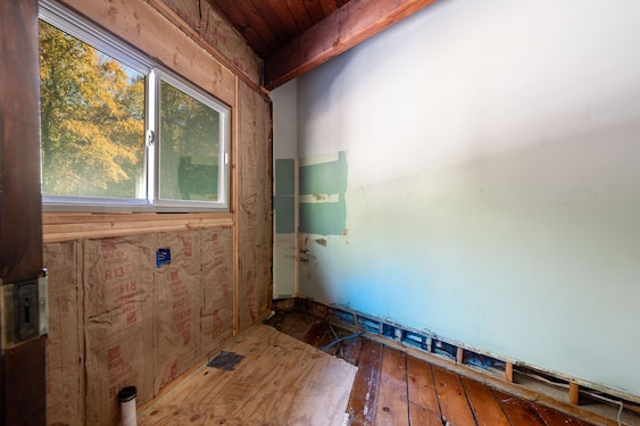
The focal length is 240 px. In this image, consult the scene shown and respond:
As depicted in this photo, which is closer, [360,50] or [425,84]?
[425,84]

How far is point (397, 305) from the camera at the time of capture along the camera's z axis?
2.09m

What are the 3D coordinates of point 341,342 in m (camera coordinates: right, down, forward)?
(0.22, 1.20, 2.20)

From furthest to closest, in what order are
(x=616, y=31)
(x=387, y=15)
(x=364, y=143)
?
(x=364, y=143) > (x=387, y=15) > (x=616, y=31)

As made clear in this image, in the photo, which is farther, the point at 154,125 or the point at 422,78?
the point at 422,78

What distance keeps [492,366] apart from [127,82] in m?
3.02

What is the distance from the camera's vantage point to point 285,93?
9.43 feet

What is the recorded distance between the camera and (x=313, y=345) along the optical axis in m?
2.15

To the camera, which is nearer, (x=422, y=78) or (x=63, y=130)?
(x=63, y=130)

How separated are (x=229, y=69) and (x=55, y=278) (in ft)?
6.12

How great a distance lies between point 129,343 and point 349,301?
1722 millimetres

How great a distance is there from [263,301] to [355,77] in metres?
2.52

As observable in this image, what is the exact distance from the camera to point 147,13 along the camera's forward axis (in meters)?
1.51

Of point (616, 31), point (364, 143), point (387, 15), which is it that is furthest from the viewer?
point (364, 143)

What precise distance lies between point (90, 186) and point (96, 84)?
541mm

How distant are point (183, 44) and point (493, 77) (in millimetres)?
2158

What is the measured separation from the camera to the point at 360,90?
91.6 inches

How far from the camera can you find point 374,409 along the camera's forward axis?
4.77ft

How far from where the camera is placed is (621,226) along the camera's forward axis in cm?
122

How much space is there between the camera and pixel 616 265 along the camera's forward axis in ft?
4.01

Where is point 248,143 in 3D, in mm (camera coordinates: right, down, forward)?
(-674, -670, 2397)

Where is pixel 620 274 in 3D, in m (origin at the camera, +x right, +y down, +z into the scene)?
(1.68, 0.34, 1.22)

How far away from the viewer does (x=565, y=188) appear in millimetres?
1363
